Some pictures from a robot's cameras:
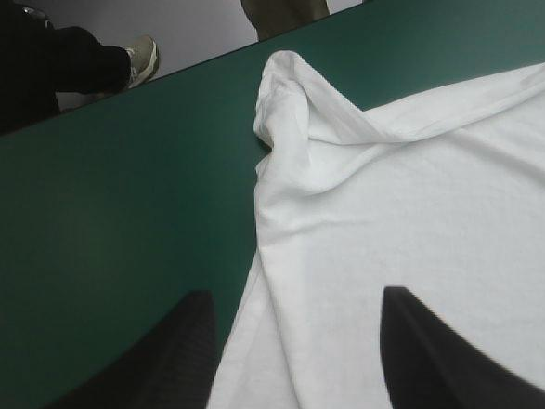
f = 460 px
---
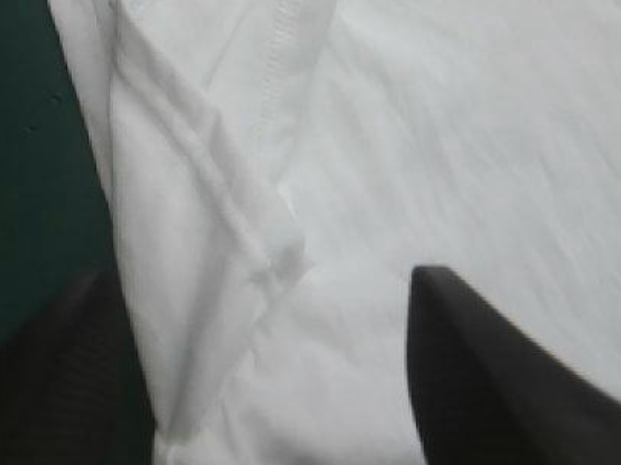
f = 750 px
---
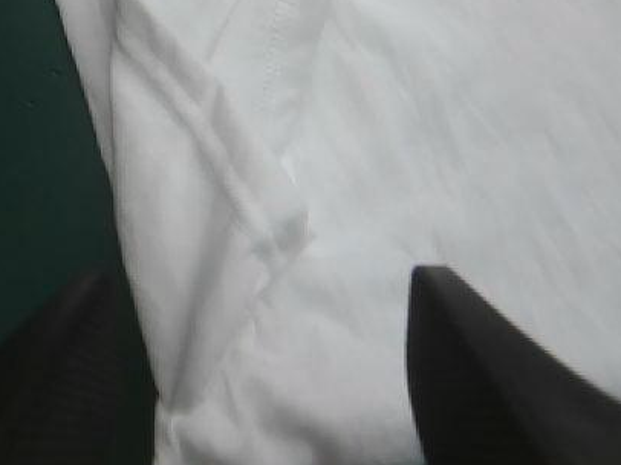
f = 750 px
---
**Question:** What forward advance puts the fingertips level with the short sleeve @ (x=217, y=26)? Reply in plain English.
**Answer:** About 17.0 centimetres, forward only.

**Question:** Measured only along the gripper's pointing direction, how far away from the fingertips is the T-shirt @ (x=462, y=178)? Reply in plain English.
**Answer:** Around 14.8 centimetres to go.

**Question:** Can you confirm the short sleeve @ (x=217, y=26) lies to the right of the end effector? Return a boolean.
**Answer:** false

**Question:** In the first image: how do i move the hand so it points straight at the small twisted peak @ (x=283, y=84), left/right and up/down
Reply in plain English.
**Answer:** That's 0.8 centimetres to the left and 1.6 centimetres up.

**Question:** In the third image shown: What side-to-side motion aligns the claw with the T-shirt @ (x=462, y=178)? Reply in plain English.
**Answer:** Looks like 7.4 centimetres to the right.

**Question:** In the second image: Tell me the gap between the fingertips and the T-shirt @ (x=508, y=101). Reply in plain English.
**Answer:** Roughly 19.9 centimetres.

